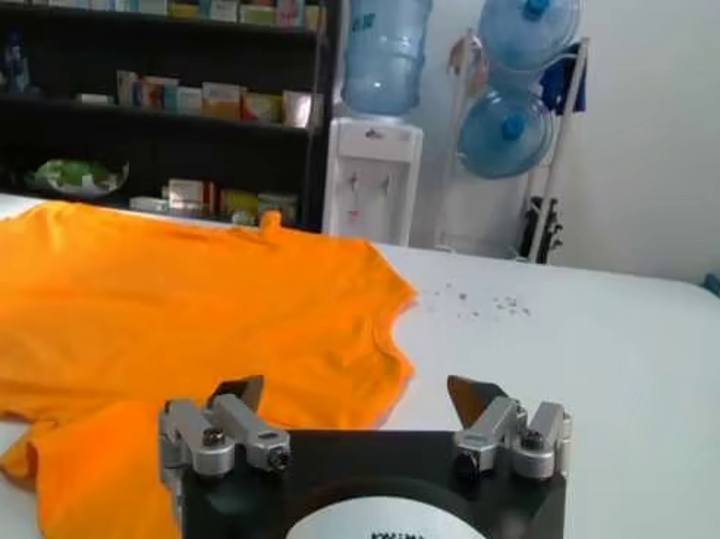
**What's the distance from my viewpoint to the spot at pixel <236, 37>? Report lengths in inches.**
70.0 inches.

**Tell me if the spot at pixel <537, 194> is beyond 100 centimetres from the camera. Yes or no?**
Yes.

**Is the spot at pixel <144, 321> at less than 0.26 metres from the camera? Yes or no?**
No.

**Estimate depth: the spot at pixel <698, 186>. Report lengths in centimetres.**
192.3 centimetres.

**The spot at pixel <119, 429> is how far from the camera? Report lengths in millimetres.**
282 millimetres.

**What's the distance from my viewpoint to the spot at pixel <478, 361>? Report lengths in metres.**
0.396 metres.

